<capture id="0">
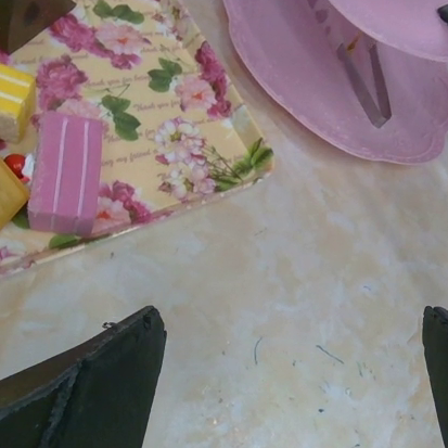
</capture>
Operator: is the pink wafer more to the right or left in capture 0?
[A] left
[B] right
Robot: A
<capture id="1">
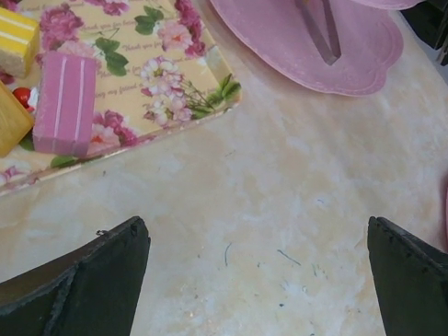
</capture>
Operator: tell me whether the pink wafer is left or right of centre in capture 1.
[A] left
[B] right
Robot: A
